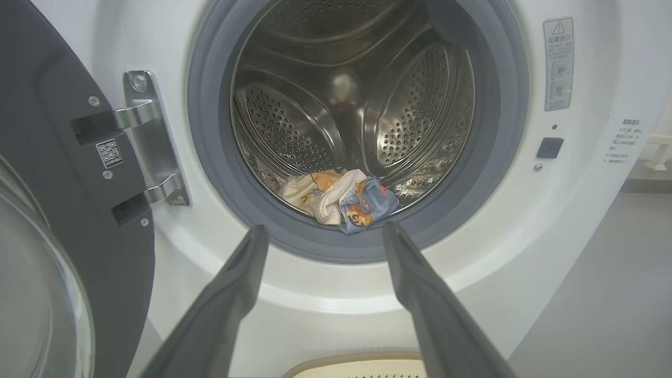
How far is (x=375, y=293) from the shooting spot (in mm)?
365

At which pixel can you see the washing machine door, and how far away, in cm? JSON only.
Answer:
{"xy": [44, 73], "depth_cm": 15.7}

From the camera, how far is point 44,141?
0.161m

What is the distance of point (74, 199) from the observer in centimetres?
18.0

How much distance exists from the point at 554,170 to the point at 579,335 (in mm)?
530

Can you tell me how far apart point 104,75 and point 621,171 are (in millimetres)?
498

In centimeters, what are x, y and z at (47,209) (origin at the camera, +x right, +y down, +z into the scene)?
(-19.0, 1.3, 16.5)

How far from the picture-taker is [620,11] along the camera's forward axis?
0.201 m

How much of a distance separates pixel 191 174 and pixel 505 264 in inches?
14.84

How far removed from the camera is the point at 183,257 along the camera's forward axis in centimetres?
30.4

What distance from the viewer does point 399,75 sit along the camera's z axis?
1.838 ft

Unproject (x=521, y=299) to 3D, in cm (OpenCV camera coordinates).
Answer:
(25.5, 15.2, 35.8)

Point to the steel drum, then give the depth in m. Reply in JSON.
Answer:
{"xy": [311, 101], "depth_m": 0.580}

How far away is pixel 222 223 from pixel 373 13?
18.02 inches

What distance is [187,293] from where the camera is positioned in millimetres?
332

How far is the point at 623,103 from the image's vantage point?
0.234 meters

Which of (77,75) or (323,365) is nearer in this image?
(77,75)

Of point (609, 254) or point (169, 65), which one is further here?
point (609, 254)
